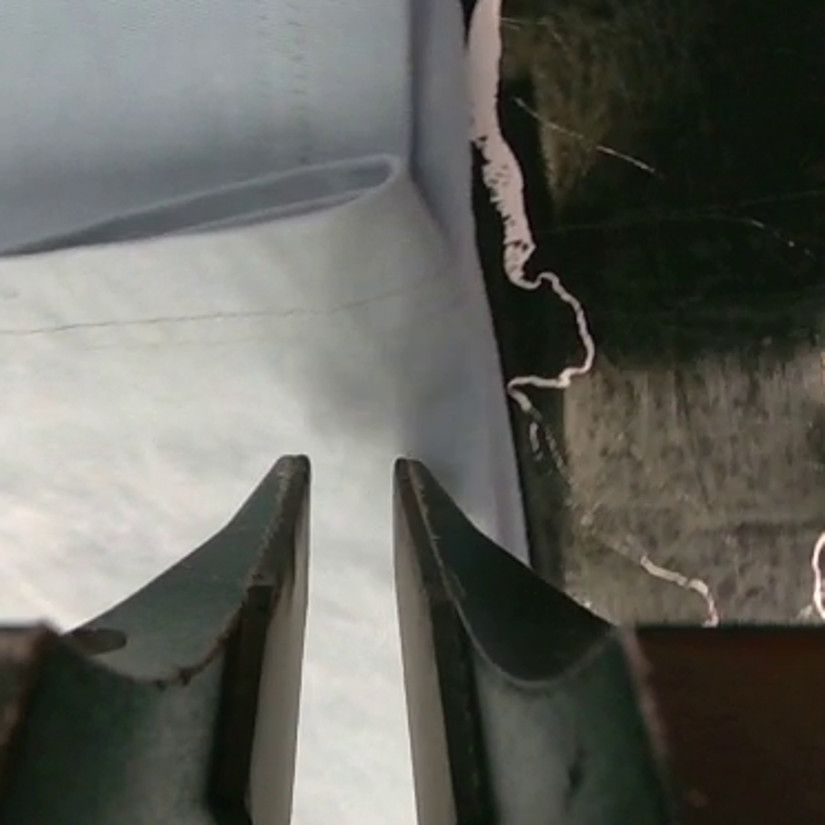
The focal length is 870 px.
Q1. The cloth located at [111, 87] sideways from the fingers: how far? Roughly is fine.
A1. left: 4 cm

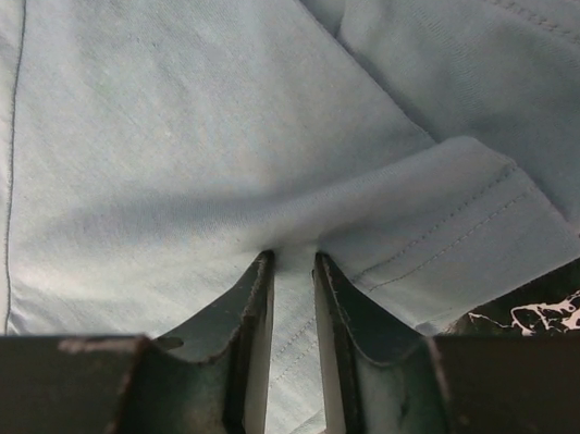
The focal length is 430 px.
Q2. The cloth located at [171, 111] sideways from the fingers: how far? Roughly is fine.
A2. left: 4 cm

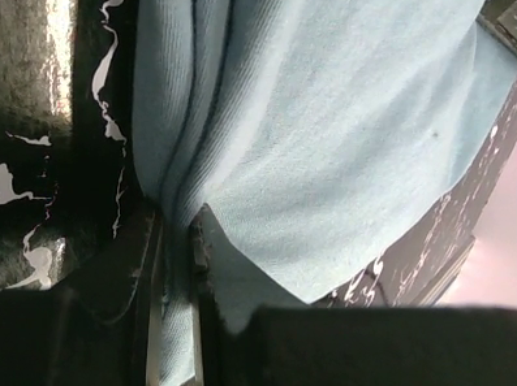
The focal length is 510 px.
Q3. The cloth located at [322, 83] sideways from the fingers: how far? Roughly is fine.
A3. right: 5 cm

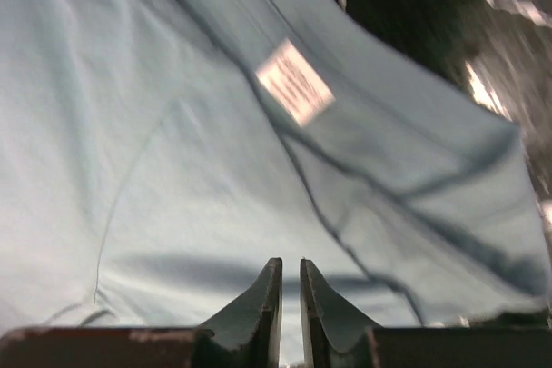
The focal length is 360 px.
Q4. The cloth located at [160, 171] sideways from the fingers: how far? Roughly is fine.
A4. left: 7 cm

